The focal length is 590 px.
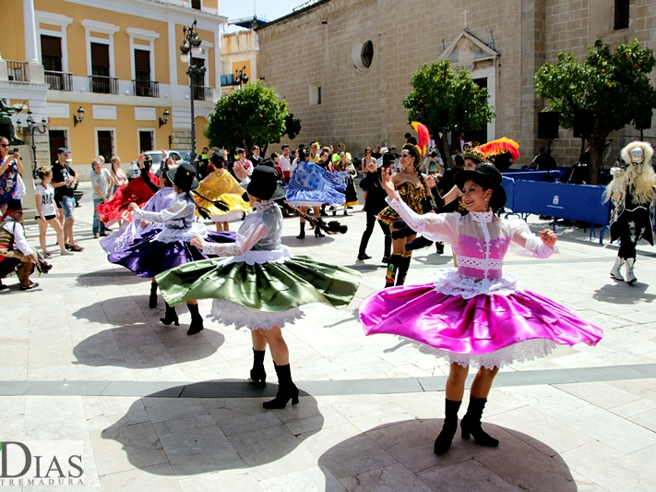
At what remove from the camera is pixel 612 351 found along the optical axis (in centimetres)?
557

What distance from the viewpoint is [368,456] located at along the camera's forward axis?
3.73 m

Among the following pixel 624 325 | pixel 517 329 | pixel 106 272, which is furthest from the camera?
pixel 106 272

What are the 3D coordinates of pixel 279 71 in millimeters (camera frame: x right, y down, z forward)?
(-3053, -10905, 37086)

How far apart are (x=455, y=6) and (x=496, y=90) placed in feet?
13.9

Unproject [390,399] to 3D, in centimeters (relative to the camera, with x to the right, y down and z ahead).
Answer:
(49, 119, 459)

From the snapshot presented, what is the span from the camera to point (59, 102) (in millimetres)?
29771

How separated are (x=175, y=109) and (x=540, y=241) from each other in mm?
32893

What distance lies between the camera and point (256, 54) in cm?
5496

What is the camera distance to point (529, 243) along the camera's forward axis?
3.83 metres

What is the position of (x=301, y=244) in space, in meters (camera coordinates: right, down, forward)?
(-0.53, -0.04, 11.78)

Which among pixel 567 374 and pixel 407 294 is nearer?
pixel 407 294

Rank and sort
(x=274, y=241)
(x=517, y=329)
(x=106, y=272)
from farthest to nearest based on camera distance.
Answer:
1. (x=106, y=272)
2. (x=274, y=241)
3. (x=517, y=329)

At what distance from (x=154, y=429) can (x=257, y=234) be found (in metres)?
1.55

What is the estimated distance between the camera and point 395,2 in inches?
1043

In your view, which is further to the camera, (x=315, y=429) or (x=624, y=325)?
(x=624, y=325)

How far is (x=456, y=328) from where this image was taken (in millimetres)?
3389

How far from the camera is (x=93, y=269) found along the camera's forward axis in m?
9.73

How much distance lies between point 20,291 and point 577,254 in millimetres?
8886

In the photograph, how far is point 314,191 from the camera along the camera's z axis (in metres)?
12.2

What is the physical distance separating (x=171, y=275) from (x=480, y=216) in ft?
7.67

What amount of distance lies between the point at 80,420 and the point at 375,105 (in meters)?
26.2

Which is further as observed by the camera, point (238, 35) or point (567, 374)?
point (238, 35)
